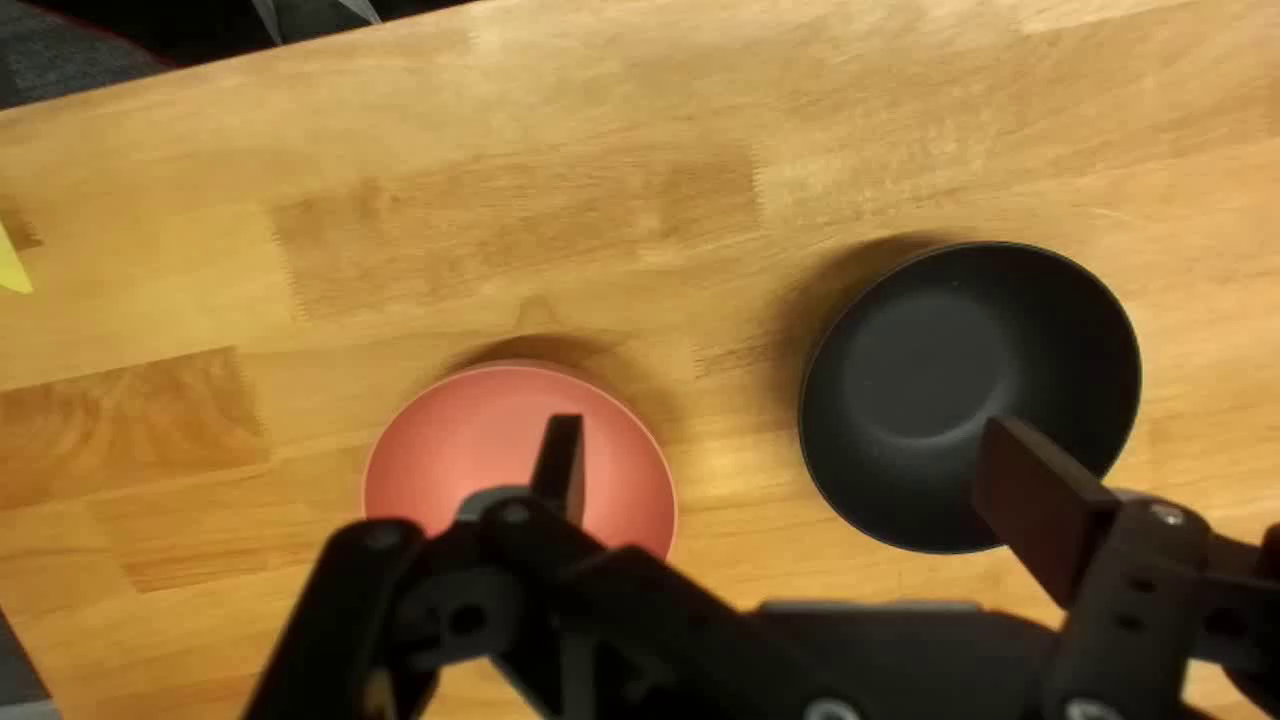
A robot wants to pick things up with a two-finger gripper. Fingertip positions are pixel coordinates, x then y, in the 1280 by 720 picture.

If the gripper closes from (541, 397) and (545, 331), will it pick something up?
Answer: Yes

